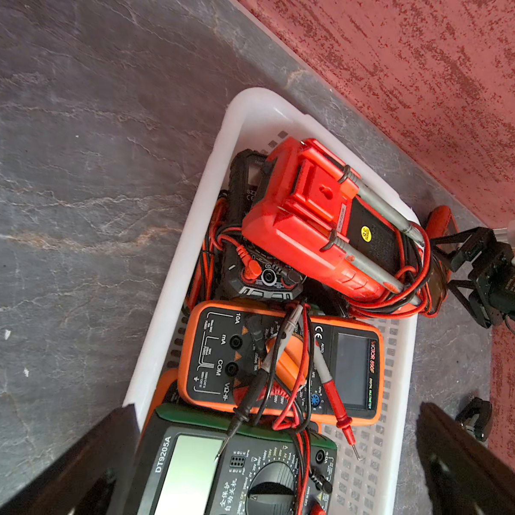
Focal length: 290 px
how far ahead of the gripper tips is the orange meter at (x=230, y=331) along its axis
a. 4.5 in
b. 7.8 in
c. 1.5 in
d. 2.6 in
a
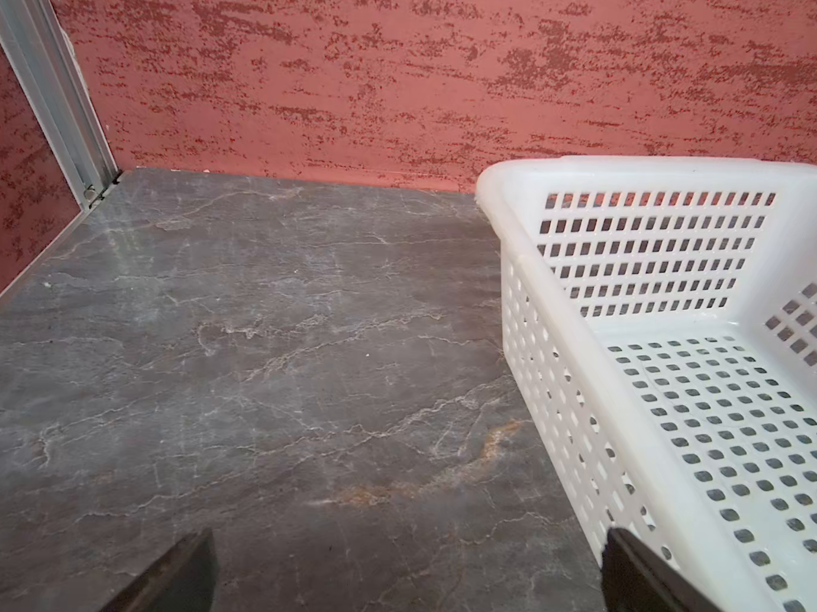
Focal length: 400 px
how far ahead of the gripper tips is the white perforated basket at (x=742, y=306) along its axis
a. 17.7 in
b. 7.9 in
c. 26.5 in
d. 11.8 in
b
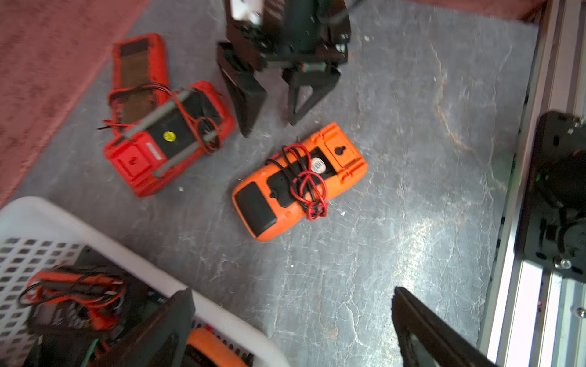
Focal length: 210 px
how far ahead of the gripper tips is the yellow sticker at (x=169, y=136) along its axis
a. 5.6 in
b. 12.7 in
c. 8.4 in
c
